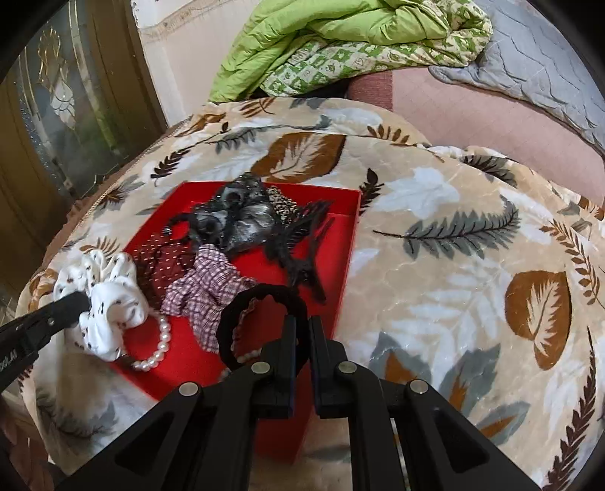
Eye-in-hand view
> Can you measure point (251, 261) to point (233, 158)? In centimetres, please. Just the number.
24.2
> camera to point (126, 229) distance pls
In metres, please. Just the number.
0.294
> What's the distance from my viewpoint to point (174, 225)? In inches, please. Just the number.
10.8
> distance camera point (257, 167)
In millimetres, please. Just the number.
339
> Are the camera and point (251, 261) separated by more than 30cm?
No.
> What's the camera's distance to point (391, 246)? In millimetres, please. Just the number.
217
